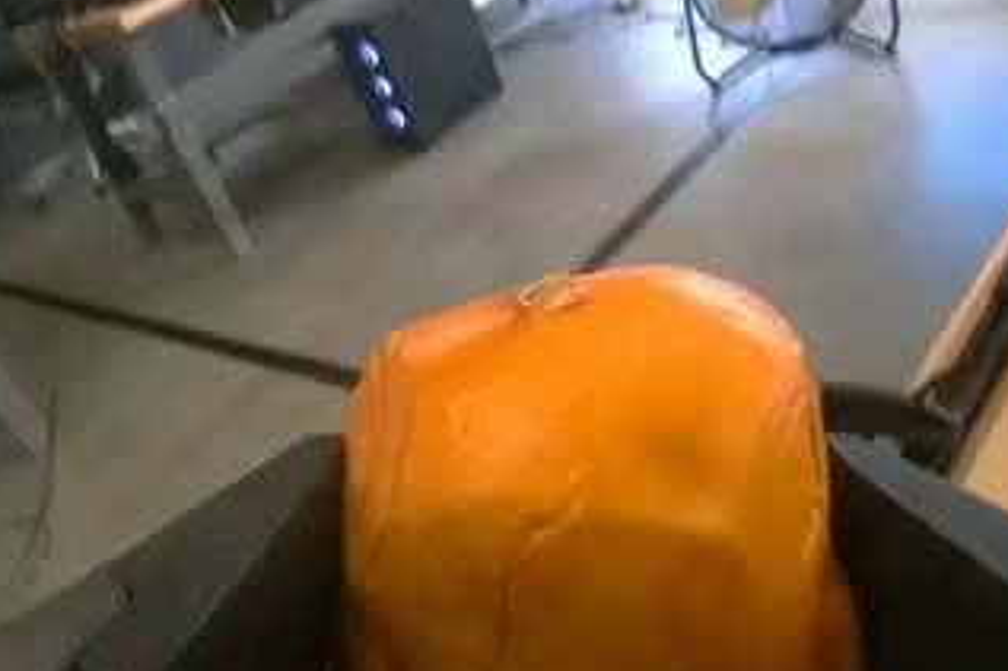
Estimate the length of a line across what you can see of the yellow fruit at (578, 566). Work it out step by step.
Real size ≈ 4.2 cm
Opposite edges: (348, 566), (834, 566)
Apparent size = 834 − 348 = 486 px
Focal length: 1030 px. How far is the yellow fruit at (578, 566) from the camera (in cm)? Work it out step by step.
Depth = focal length × real size ÷ apparent size = 1030 × 4.2 ÷ 486 = 8.9 cm
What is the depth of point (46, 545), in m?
2.338
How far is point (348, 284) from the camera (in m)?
2.902
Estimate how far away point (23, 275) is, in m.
3.973
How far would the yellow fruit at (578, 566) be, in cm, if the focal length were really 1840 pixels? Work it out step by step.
Depth = focal length × real size ÷ apparent size = 1840 × 4.2 ÷ 486 = 15.9 cm
